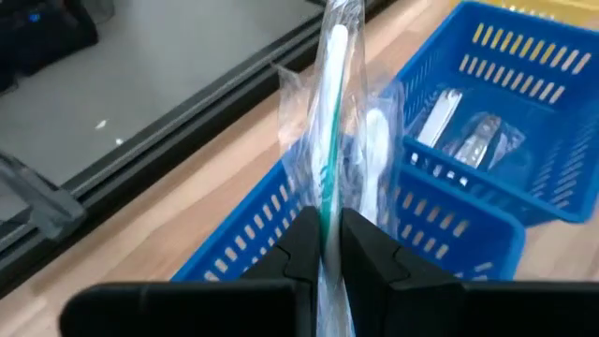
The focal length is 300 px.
Q1. What distance separates the surface at 559,131 from the camera (meters)? Digits only.
A1. 0.212

Q2. Where along the depth axis is the surface at 548,305, counting from the camera (meters)? Digits only.
A2. 0.035

Q3. Can you tell how much farther the camera is from the surface at 484,104 than from the surface at 37,182 (meters)? Digits only.
A3. 0.040

Q4. What's the depth to the surface at 173,239 (meters)? Digits only.
A4. 0.198

Q5. Given the surface at 240,171 and the surface at 396,50, return the one farther from the camera.
A5. surface at 396,50

Q6. Any idea how far the surface at 484,104 is from the surface at 548,305 (meters)? Digits only.
A6. 0.245

